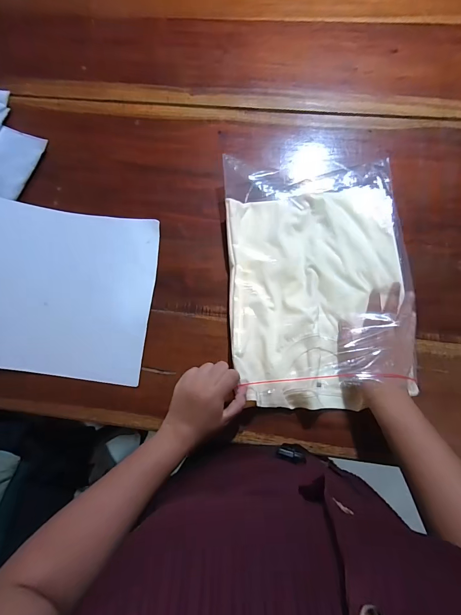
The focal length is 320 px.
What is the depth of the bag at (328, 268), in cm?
50.7
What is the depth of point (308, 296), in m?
0.49
